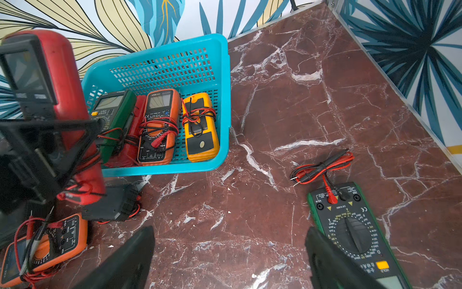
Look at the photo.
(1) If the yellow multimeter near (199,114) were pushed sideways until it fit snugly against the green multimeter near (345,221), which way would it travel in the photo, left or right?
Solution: right
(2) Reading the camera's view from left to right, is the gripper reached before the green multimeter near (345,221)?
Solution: yes
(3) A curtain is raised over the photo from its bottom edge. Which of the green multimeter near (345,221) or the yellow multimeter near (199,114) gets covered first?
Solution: the green multimeter
